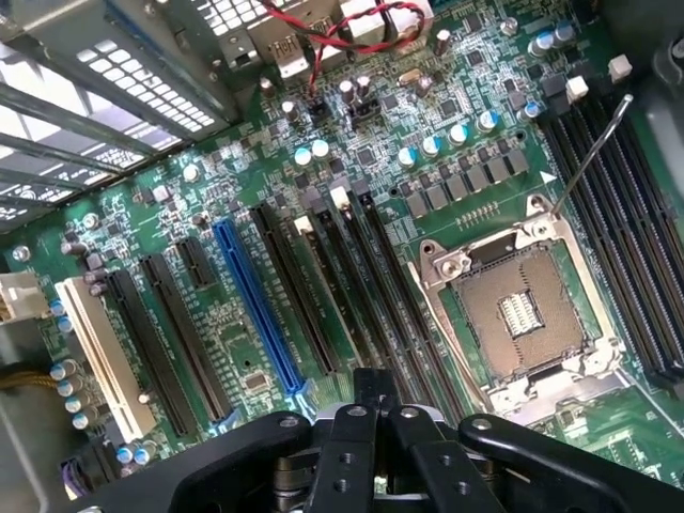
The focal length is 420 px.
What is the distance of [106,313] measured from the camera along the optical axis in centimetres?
21.6

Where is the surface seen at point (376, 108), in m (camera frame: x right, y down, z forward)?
(0.016, -0.071, 0.195)

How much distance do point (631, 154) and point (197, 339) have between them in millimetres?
228

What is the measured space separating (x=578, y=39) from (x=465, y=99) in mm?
61

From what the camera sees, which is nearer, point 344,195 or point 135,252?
point 344,195

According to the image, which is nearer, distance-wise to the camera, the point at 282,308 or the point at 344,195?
the point at 344,195

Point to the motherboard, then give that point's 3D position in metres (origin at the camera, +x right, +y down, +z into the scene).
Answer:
[428,214], at (0.042, -0.023, 0.206)

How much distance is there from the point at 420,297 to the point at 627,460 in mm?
130

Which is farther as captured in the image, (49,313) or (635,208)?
(49,313)

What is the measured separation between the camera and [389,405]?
12.4 centimetres

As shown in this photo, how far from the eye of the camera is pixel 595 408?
0.205m

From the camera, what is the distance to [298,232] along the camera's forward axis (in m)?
0.208

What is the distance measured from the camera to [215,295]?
21.5cm

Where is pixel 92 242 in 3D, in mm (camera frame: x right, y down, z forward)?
(-129, -10, 216)

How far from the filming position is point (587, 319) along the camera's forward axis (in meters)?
0.204

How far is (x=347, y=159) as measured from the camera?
20.7 centimetres

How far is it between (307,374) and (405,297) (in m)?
0.064

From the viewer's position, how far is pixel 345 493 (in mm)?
73
